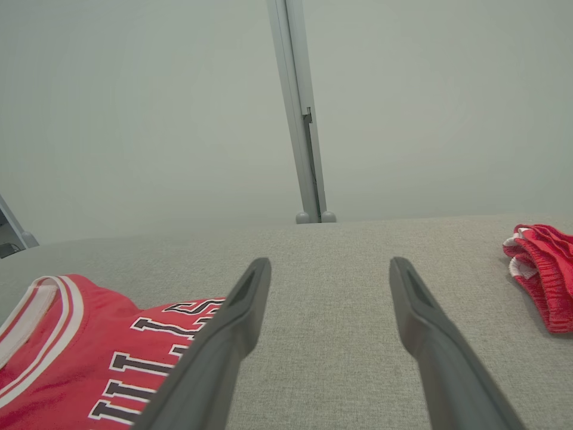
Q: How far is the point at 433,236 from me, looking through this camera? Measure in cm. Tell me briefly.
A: About 37.2 cm from the camera.
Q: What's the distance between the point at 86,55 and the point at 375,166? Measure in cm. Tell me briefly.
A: Roughly 73.8 cm.
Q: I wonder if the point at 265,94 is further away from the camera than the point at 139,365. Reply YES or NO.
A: YES
